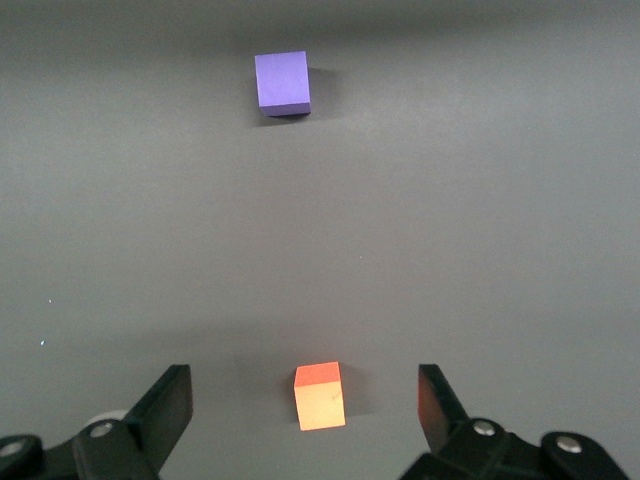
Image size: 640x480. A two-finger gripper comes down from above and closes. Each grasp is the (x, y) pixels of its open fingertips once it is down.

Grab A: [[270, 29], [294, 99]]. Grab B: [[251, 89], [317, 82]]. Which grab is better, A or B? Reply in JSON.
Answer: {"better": "B", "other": "finger_hits_object"}

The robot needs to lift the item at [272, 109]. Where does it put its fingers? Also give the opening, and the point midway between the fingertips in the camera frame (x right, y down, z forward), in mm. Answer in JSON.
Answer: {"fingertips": [[252, 90], [317, 83]], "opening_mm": 81, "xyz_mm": [-47, -193, 482]}

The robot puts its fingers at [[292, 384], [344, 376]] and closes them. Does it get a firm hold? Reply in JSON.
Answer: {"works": true}

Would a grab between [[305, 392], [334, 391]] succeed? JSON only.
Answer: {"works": false, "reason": "too_narrow"}

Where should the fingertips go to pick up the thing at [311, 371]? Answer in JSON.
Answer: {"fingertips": [[291, 397], [349, 390]]}

